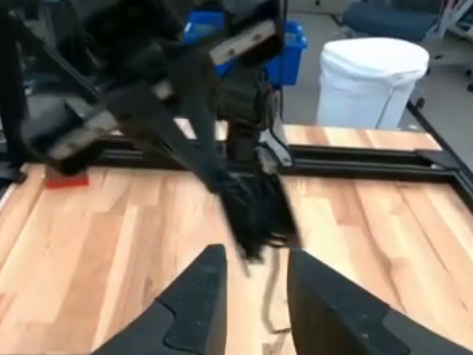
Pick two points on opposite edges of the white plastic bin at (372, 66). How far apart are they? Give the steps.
True size ≈ 38.2 cm
Edge pixels: (319, 79), (413, 86)
Size in the image = √((413 − 319)² + (86 − 79)²) = 94 px
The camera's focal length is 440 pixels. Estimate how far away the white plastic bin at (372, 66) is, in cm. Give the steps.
Depth = focal length × true size / size in the image = 440 × 38.2 / 94 = 178.8 cm
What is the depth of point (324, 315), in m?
0.08
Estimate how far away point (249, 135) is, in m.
0.70
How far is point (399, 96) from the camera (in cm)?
180.1
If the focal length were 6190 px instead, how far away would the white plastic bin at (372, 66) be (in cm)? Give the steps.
Depth = focal length × true size / size in the image = 6190 × 38.2 / 94 = 2515.5 cm
